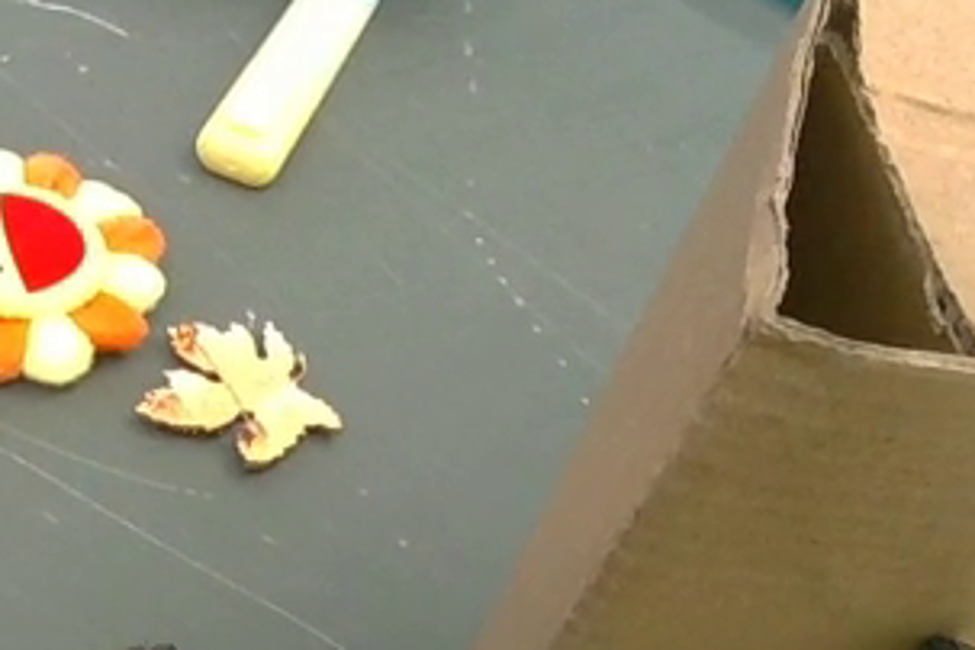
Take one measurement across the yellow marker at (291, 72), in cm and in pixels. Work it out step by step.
Actual span ≈ 2.3 cm
Endpoints: (256, 51), (325, 93)
Span in pixels = √((325 - 256)² + (93 - 51)²) = 81 px
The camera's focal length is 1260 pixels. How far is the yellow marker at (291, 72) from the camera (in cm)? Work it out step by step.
Distance = focal length × actual span / span in pixels = 1260 × 2.3 / 81 = 35.8 cm
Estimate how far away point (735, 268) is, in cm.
10.8
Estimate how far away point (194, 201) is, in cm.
34.6
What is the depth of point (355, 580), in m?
0.287
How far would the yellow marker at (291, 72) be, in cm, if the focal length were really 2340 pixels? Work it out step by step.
Distance = focal length × actual span / span in pixels = 2340 × 2.3 / 81 = 66.4 cm
